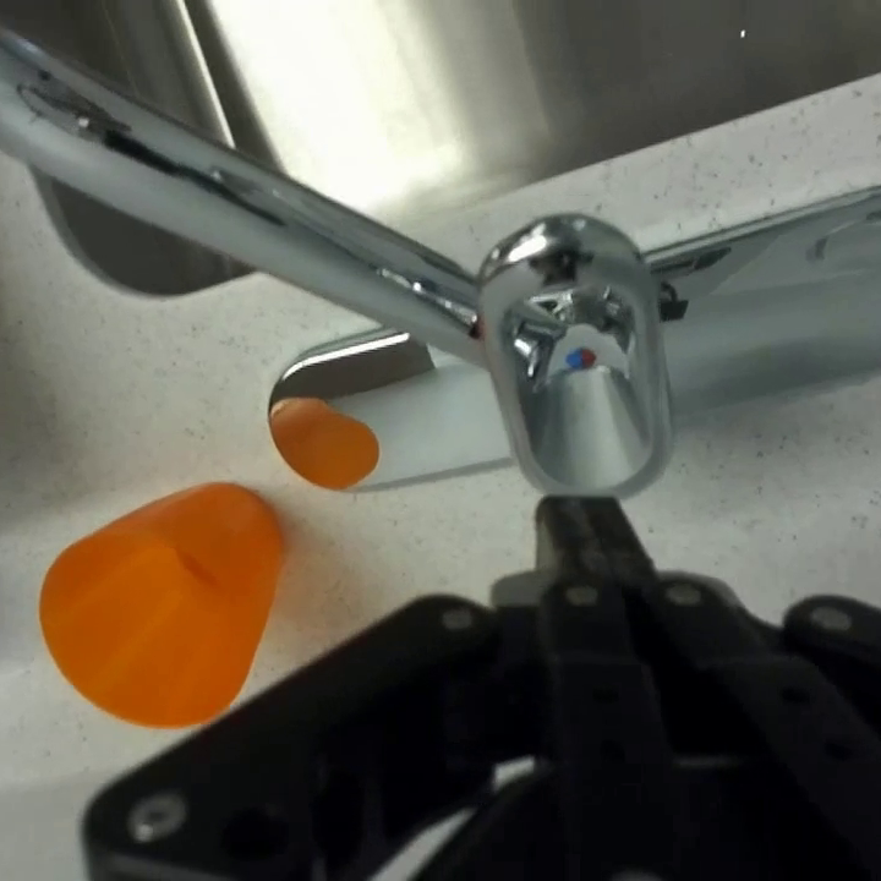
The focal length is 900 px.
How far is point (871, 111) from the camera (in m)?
0.292
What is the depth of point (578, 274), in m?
0.206
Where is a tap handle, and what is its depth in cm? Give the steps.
Pixel: (567, 285)
Edge pixels: (488, 366), (662, 348)
Size in the image = sqrt((662 - 488)**2 + (366 - 348)**2) = 175 px
Actual size ~ 4.3 cm
Depth = focal length * actual size / size in the image = 900 * 4.3 / 175 = 22.1 cm
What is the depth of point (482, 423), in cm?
34.5
